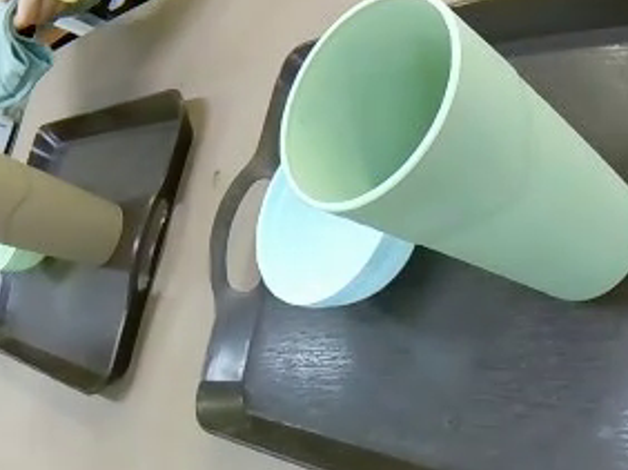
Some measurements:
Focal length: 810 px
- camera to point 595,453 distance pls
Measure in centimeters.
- about 34.3 cm
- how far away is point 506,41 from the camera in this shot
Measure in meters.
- about 0.462 m
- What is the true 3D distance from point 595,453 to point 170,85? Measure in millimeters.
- about 565 mm
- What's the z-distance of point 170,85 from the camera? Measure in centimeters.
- about 77.6 cm
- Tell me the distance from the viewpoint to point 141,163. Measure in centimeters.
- about 76.8 cm
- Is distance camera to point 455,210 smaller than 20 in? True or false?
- true
